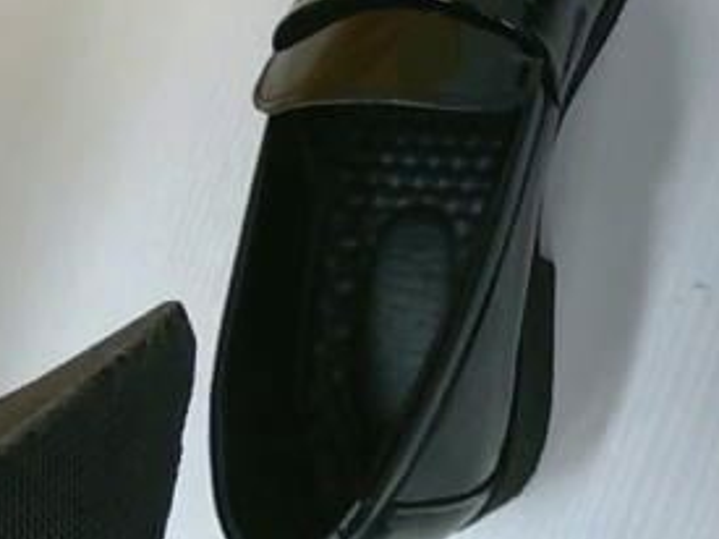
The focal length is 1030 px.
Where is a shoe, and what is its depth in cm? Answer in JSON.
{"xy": [430, 132], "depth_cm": 28.1}
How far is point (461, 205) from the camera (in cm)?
28.0
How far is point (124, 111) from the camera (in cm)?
38.3
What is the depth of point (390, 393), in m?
0.275
